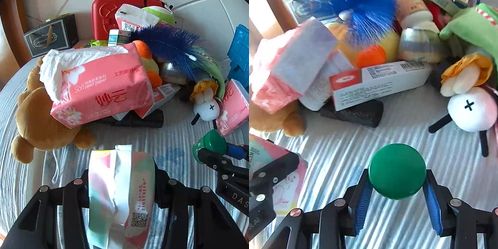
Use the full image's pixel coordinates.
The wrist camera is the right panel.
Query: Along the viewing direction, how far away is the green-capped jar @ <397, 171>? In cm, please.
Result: 9.9 cm
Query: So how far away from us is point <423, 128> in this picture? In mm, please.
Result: 190 mm
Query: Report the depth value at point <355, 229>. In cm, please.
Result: 6.2 cm
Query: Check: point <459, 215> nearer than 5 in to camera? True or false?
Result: True
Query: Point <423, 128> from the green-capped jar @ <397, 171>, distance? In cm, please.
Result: 10.7 cm
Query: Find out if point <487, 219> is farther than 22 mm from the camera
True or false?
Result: True
